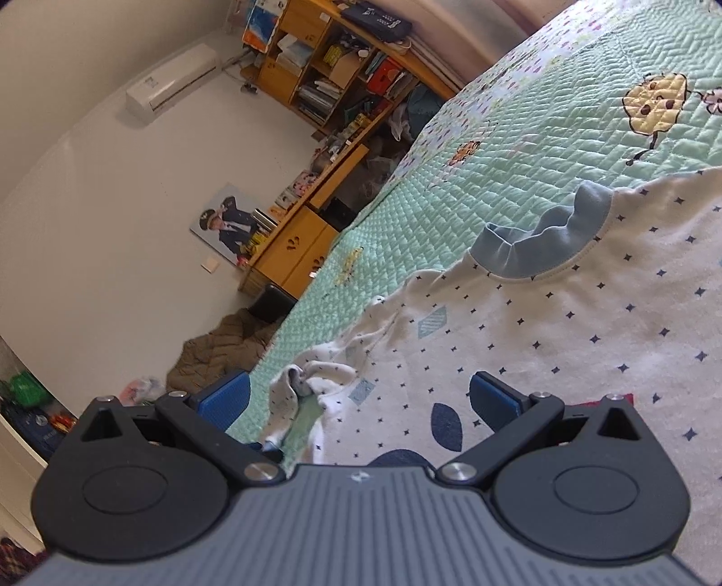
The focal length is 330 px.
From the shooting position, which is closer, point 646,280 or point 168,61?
point 646,280

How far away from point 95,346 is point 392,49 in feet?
8.111

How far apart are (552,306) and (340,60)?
2.330 metres

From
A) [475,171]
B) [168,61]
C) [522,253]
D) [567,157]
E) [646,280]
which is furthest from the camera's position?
[168,61]

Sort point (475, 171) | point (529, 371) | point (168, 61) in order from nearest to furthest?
point (529, 371) < point (475, 171) < point (168, 61)

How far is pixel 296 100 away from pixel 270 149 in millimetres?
493

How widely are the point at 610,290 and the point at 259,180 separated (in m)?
2.275

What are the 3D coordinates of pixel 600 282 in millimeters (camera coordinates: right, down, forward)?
(117, -5, 135)

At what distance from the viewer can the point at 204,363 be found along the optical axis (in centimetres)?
146.4

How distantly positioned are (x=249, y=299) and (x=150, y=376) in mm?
746

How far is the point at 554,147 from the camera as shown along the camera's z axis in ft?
0.869

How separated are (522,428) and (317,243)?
1.607m

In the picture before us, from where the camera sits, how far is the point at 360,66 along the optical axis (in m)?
1.810

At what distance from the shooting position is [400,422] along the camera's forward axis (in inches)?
7.91

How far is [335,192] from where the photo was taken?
178.9 cm

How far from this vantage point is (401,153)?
2.121m

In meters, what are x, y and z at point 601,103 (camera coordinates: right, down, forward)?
(0.228, -0.180, 0.221)

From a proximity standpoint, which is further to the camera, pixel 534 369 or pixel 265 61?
pixel 265 61

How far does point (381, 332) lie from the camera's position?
31.2 centimetres

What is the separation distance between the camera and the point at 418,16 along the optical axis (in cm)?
153.1

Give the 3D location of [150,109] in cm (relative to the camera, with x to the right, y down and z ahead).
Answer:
(-148.4, -130.0, 177.1)

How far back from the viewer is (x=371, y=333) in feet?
1.053

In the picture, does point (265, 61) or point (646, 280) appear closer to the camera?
point (646, 280)
